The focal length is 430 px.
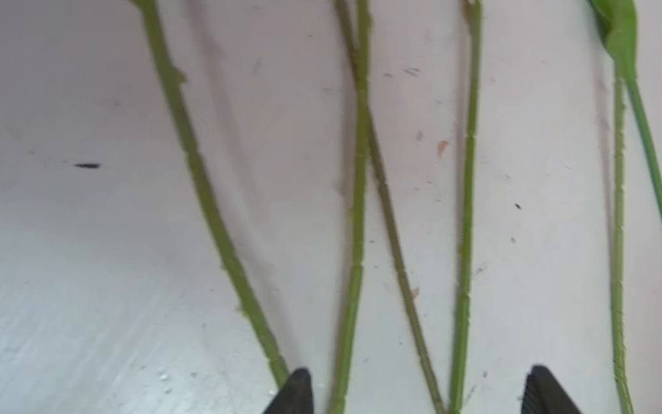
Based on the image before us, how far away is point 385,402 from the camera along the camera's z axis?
196 millimetres

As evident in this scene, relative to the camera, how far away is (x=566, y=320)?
0.221 meters

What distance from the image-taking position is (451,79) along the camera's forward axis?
0.187 m

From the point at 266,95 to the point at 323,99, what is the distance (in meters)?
0.022

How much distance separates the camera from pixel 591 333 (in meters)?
0.227

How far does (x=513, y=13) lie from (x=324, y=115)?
0.107m

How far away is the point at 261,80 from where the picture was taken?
0.546 ft

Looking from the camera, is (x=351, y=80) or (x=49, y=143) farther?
(x=351, y=80)

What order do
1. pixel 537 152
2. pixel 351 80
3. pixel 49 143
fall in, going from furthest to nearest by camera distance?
pixel 537 152 → pixel 351 80 → pixel 49 143

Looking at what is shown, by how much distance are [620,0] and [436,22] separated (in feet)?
0.344

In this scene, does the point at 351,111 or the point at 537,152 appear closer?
the point at 351,111

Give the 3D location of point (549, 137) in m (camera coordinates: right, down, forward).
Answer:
(0.113, -0.034, 0.206)

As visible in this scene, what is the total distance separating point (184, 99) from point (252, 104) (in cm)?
2.2

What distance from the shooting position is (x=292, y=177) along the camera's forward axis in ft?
0.571

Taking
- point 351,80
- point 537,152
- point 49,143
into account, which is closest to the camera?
point 49,143

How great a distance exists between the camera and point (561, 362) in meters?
0.223

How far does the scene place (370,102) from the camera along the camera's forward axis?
17.8cm

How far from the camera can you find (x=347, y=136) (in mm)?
177

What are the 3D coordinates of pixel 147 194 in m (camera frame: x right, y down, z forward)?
(-0.059, -0.006, 0.162)

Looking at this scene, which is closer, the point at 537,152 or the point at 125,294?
the point at 125,294

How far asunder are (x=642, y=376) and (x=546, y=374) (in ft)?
0.734

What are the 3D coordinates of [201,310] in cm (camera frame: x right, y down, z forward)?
(-4.3, 3.3, 17.2)

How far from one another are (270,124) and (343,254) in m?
0.057
